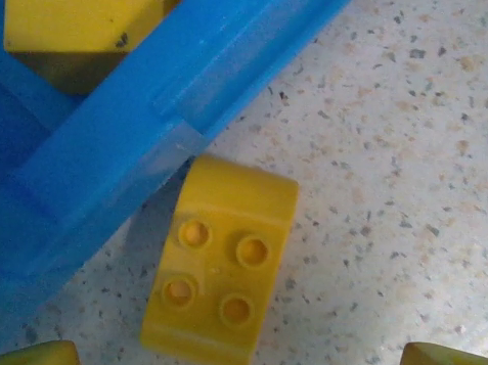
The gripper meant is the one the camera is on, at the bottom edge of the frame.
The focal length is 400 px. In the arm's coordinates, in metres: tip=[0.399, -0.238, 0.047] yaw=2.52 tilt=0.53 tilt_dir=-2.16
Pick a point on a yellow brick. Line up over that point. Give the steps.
Yellow brick: pixel (220, 265)
Where the gripper would land: (238, 348)
Offset right in the image ≈ -0.005 m
Offset up in the image ≈ 0.022 m
Image right, in the arm's axes = (cos(yaw), sin(yaw)) = (cos(2.52), sin(2.52)) = (-0.813, 0.582)
Image up, in the arm's axes = (-sin(yaw), cos(yaw)) = (-0.582, -0.813)
Move = offset right × image right + offset up × image up = -0.005 × (-0.813, 0.582) + 0.022 × (-0.582, -0.813) = (-0.009, -0.021) m
Goal = tip + move = (0.399, -0.238) + (-0.009, -0.021) = (0.390, -0.259) m
Length of the move = √((-0.009)² + (-0.021)²) = 0.023 m
Lined up before moving (within 0.02 m)? 0.023 ≥ 0.02, so no
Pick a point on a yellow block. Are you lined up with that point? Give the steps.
Yellow block: pixel (80, 15)
Where the gripper would land: (238, 348)
Offset right in the image ≈ -0.037 m
Offset up in the image ≈ 0.082 m
Image right, in the arm's axes = (cos(yaw), sin(yaw)) = (cos(2.52), sin(2.52)) = (-0.813, 0.582)
Image up, in the arm's axes = (-sin(yaw), cos(yaw)) = (-0.582, -0.813)
Move = offset right × image right + offset up × image up = -0.037 × (-0.813, 0.582) + 0.082 × (-0.582, -0.813) = (-0.018, -0.088) m
Goal = tip + move = (0.399, -0.238) + (-0.018, -0.088) = (0.381, -0.326) m
Length of the move = √((-0.018)² + (-0.088)²) = 0.090 m
Lined up (within 0.02 m)? 0.090 ≥ 0.02, so no
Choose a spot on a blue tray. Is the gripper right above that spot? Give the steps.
Blue tray: pixel (213, 65)
Where the gripper would land: (238, 348)
Offset right in the image ≈ -0.003 m
Offset up in the image ≈ 0.061 m
Image right, in the arm's axes = (cos(yaw), sin(yaw)) = (cos(2.52), sin(2.52)) = (-0.813, 0.582)
Image up, in the arm's axes = (-sin(yaw), cos(yaw)) = (-0.582, -0.813)
Move = offset right × image right + offset up × image up = -0.003 × (-0.813, 0.582) + 0.061 × (-0.582, -0.813) = (-0.033, -0.051) m
Goal = tip + move = (0.399, -0.238) + (-0.033, -0.051) = (0.366, -0.289) m
Length of the move = √((-0.033)² + (-0.051)²) = 0.061 m
Lined up (within 0.02 m)? 0.061 ≥ 0.02, so no
